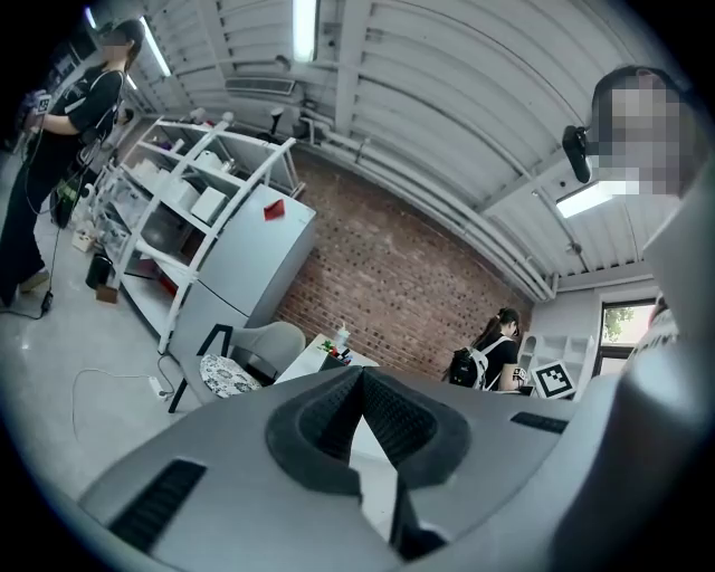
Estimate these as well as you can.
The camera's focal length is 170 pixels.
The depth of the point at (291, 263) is 1.23 m.
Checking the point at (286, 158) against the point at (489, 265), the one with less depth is the point at (286, 158).
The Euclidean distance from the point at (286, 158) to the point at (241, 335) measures 1.50 m.
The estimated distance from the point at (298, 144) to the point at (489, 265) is 3.11 m.
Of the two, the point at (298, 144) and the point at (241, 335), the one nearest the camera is the point at (241, 335).
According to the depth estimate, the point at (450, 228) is 2.00 m from the camera.
